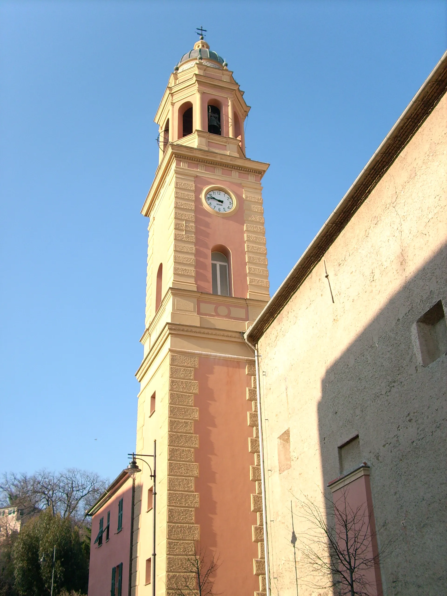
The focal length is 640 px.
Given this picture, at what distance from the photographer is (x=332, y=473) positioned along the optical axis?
494 inches

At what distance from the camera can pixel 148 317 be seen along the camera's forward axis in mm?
21594

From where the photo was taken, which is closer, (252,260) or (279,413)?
(279,413)

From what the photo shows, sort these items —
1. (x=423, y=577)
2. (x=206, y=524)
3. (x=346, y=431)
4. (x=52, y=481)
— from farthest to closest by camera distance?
1. (x=52, y=481)
2. (x=206, y=524)
3. (x=346, y=431)
4. (x=423, y=577)

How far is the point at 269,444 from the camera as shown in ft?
53.7

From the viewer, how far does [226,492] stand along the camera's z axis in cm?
1630

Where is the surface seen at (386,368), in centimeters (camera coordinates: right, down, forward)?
(283, 123, 1107)

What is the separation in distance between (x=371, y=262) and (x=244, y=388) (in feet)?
22.8

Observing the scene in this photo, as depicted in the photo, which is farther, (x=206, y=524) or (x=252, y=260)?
(x=252, y=260)

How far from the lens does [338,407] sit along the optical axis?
12.6 metres

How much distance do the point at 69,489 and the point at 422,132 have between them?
5017 cm

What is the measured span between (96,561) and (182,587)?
11530 mm

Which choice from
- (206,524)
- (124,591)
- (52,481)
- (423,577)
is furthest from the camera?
(52,481)

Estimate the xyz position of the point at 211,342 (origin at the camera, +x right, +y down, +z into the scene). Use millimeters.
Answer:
(-357, 1284, 18297)

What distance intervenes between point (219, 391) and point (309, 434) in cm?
430

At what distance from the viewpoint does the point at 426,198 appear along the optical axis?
34.9 ft

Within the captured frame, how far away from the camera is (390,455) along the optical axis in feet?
34.7

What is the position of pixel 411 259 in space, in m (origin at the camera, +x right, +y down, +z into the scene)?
(3.19, -0.66, 10.85)

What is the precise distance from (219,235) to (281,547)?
389 inches

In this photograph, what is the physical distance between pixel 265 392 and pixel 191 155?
8.82 metres

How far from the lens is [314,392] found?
1382cm

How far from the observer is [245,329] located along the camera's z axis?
61.8 feet

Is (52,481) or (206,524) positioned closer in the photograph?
(206,524)
